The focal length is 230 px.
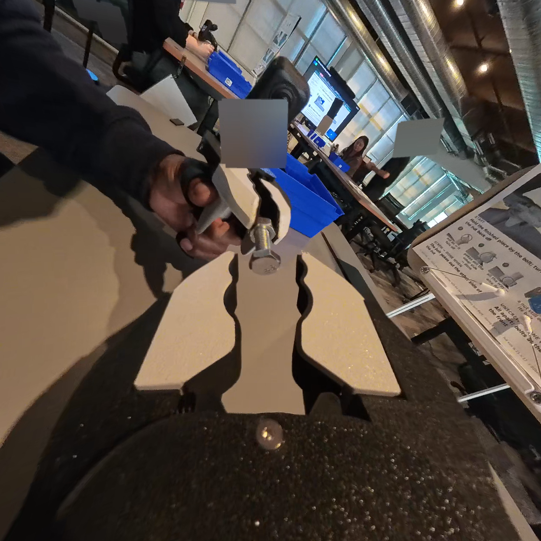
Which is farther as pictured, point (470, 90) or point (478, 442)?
point (470, 90)

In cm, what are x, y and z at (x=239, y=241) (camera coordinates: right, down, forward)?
(-3.2, -3.0, 23.9)

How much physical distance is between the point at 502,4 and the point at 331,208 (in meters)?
3.270

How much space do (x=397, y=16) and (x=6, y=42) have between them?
5.820m

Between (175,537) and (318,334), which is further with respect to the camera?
(318,334)

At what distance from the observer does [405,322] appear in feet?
10.492

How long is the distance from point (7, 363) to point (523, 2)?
3.648m

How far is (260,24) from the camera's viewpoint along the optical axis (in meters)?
4.816

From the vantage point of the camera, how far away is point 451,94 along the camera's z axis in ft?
14.188

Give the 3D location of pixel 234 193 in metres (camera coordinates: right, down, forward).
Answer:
(-0.023, -0.051, 0.153)

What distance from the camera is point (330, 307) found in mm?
90

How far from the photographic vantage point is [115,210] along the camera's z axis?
26.6 centimetres

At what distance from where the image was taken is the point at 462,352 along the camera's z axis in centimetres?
152.3

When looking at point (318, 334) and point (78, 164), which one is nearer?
point (318, 334)

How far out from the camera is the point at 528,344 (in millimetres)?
282

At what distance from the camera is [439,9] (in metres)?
3.429

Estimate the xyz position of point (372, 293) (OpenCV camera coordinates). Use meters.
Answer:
(0.279, 0.061, 0.647)

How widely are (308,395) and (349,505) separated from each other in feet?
0.821

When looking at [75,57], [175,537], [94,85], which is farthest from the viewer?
[75,57]

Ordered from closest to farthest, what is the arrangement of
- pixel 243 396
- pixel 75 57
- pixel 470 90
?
pixel 243 396 < pixel 75 57 < pixel 470 90

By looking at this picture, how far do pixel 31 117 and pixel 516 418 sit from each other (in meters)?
2.305

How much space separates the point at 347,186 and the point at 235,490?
262.7 cm

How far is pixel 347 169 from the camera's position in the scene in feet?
11.003
